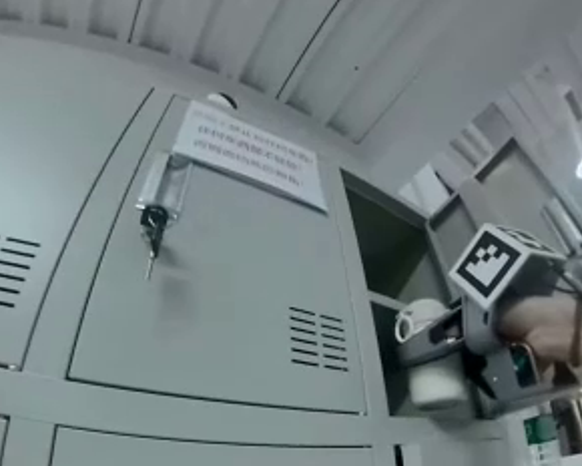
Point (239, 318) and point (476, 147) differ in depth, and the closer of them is point (239, 318).
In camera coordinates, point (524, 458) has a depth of 16 inches.
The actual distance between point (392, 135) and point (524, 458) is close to 55 inches.
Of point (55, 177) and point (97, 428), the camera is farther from point (55, 177).
